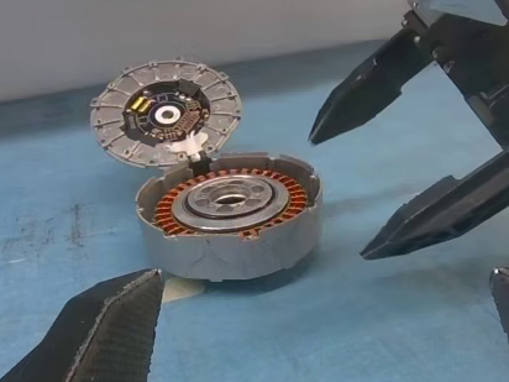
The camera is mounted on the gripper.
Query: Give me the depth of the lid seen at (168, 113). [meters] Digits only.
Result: 0.309
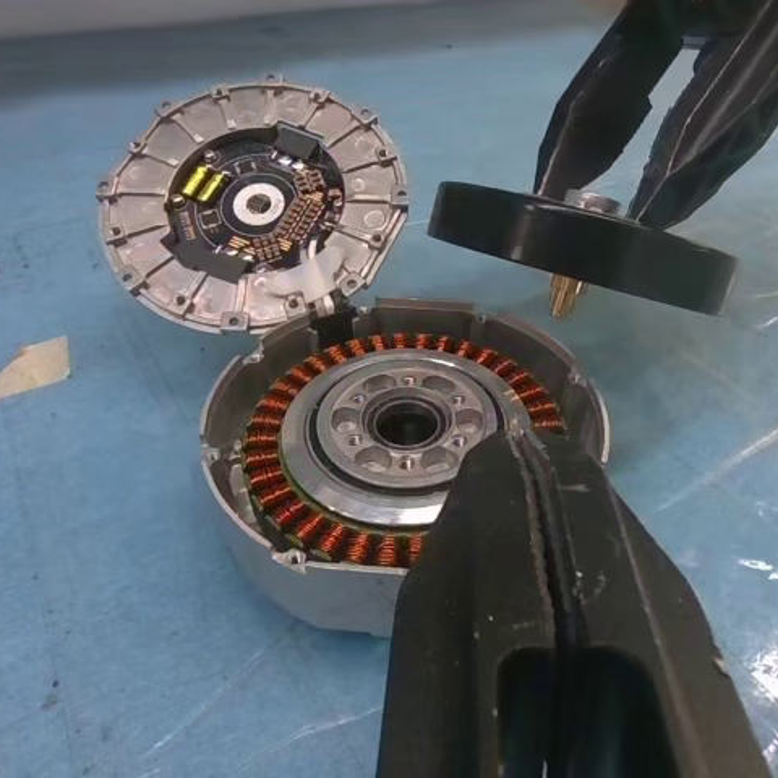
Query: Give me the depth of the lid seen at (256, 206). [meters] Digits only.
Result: 0.197
